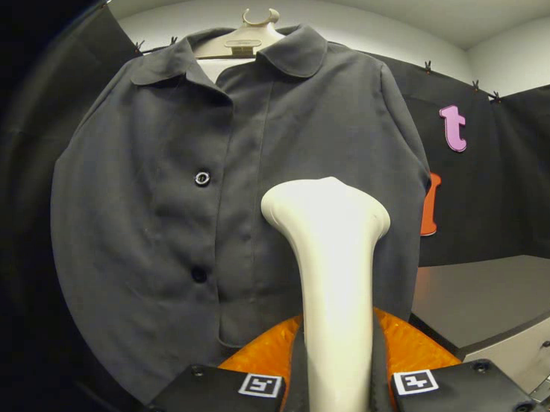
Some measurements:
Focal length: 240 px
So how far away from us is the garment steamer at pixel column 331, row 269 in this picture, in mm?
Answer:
About 119 mm.
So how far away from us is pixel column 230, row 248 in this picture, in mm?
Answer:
About 216 mm.
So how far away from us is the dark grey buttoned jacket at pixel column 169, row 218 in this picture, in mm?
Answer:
About 218 mm.
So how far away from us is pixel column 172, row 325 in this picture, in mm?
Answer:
About 201 mm.
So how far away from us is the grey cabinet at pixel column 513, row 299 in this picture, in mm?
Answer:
About 200 mm.
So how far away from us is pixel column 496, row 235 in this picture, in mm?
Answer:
About 907 mm.
